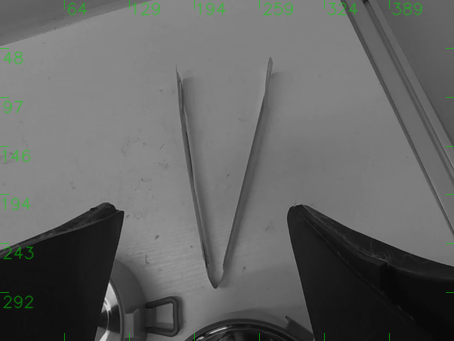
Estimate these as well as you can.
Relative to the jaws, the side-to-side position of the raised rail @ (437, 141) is 27.2 cm to the right.
